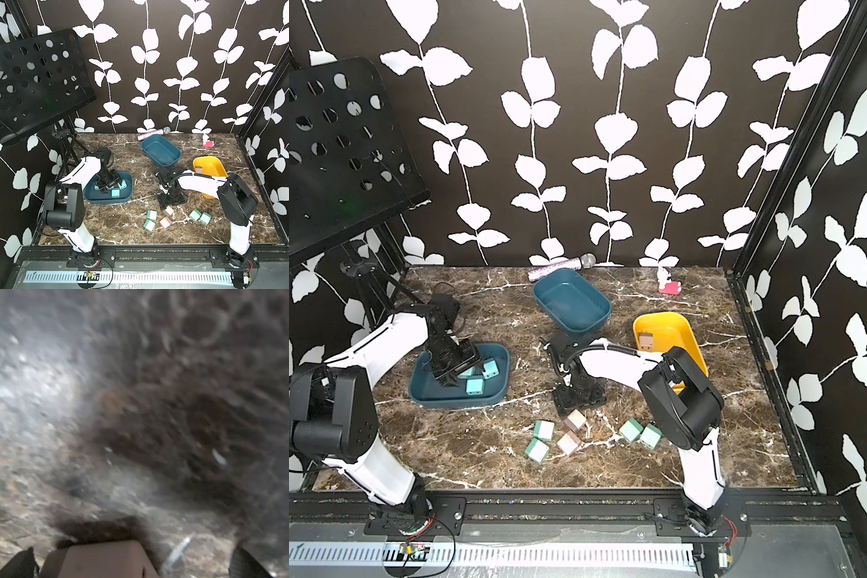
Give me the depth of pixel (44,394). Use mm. About 70 mm.
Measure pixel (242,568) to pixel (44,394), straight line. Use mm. About 84 mm.
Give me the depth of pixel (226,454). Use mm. About 75 mm.
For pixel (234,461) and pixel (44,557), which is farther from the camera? Pixel (44,557).
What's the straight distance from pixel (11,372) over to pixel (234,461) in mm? About 71 mm.
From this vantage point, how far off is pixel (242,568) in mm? About 86 mm.
